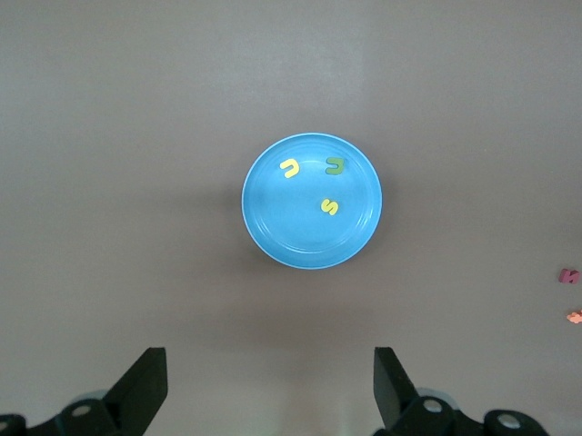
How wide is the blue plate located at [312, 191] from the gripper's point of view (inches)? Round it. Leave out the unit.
8
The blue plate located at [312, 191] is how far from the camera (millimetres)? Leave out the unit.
512
